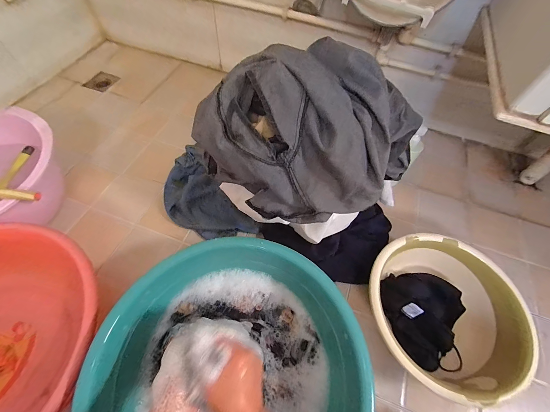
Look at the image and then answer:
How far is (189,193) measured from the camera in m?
0.698

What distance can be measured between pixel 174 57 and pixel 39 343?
1.112m

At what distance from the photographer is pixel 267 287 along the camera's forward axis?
0.535 meters

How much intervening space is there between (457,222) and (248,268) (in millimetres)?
639

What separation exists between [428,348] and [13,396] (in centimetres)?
79.0

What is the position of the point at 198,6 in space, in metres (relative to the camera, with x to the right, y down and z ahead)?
(-0.279, -0.723, 0.919)

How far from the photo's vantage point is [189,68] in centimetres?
109.6

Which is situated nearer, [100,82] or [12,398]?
[12,398]

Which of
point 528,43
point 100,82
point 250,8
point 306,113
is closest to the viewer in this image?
point 306,113

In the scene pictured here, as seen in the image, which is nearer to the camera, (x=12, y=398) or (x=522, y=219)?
(x=12, y=398)

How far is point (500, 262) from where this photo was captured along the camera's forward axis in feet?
2.313

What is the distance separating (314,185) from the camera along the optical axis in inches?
16.96

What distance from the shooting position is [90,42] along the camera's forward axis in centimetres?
108.7

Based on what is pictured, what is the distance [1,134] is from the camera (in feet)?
2.353

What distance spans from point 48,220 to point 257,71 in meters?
0.683

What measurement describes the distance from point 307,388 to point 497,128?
1035 mm

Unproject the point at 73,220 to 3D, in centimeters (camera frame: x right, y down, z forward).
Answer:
(-54.9, 4.0, 69.2)

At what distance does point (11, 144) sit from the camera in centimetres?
74.5

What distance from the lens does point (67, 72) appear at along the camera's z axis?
102.9 cm

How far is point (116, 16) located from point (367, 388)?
59.67 inches

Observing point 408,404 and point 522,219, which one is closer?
point 408,404

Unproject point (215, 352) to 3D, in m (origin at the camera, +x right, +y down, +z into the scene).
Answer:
(-0.076, 0.187, 0.322)

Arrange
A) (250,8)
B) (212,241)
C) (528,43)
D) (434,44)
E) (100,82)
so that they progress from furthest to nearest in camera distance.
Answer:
(100,82) → (250,8) → (434,44) → (528,43) → (212,241)
